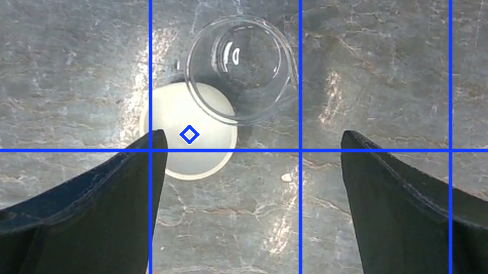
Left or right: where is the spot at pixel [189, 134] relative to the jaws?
left
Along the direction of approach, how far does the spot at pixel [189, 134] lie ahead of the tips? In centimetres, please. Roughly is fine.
about 7 cm
